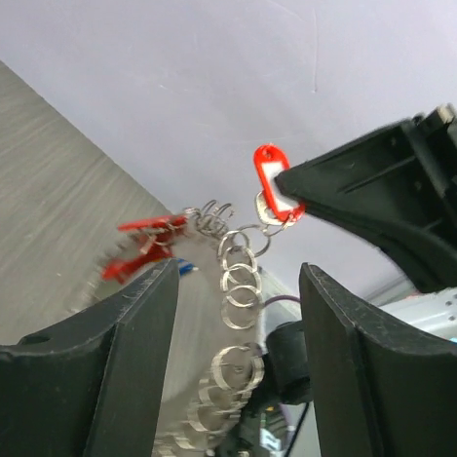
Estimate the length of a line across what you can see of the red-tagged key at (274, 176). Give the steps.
Real size: about 4.7 cm
Endpoints: (263, 145), (292, 222)
Size in the image = sqrt((292 - 263)^2 + (222 - 145)^2) = 82 px
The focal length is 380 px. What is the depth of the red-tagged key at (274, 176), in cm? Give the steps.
Depth = focal length * real size / size in the image = 380 * 4.7 / 82 = 21.8 cm
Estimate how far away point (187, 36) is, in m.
0.573
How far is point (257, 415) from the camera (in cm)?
51.0
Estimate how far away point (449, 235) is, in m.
0.210
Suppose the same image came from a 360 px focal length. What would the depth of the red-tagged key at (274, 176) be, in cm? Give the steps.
Depth = focal length * real size / size in the image = 360 * 4.7 / 82 = 20.6 cm
